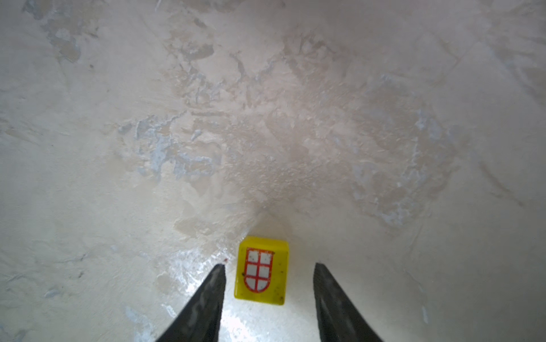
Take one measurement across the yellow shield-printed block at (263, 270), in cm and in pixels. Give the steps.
Real span ~ 2.8 cm
Edges: (237, 267), (287, 273)
Apparent span = sqrt((287 - 237)**2 + (273 - 267)**2) = 50 px
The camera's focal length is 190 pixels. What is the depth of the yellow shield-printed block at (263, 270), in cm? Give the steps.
Depth = focal length * real span / apparent span = 190 * 2.8 / 50 = 10.6 cm
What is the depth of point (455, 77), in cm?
13.1
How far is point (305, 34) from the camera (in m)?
0.141
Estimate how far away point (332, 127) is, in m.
0.133
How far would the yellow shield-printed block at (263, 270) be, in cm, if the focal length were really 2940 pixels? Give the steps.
Depth = focal length * real span / apparent span = 2940 * 2.8 / 50 = 164.6 cm
